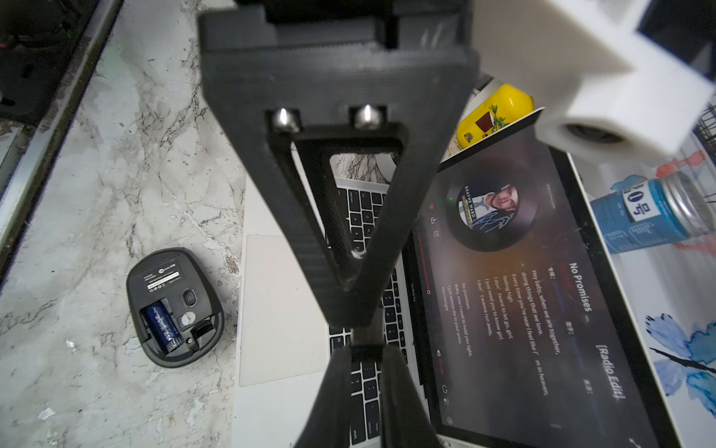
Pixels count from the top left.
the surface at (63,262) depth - 20.9 centimetres.
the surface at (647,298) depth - 38.7 centimetres.
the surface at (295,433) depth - 23.8 centimetres.
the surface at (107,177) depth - 24.0 centimetres.
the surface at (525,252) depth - 25.5 centimetres.
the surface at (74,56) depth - 25.3 centimetres.
